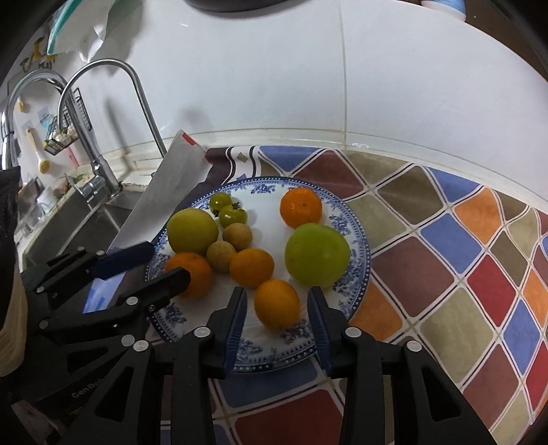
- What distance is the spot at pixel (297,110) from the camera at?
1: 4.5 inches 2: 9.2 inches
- 2: 9.2 inches
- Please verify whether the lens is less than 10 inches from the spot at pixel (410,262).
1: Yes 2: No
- 1: Yes
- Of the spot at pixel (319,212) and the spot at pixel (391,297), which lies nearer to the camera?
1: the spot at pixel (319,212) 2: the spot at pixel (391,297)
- 2: the spot at pixel (391,297)
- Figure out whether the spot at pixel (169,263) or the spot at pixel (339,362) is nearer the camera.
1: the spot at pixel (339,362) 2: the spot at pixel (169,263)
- 1: the spot at pixel (339,362)
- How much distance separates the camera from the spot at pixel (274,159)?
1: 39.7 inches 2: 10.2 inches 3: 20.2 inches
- 2: 10.2 inches
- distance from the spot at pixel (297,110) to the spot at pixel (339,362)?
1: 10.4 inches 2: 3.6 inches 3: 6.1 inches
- 1: 10.4 inches
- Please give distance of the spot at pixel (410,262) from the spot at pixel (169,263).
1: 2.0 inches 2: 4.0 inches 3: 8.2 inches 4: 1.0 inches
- 3: 8.2 inches
